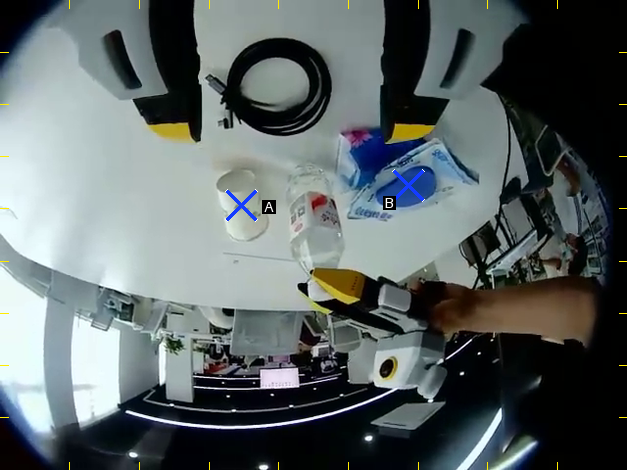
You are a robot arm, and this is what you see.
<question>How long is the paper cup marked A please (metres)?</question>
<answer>0.102 m end to end.</answer>
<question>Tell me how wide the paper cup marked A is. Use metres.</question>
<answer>I'd estimate 0.053 m.</answer>
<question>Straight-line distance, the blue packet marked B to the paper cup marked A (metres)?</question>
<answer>I'd say 0.233 m.</answer>
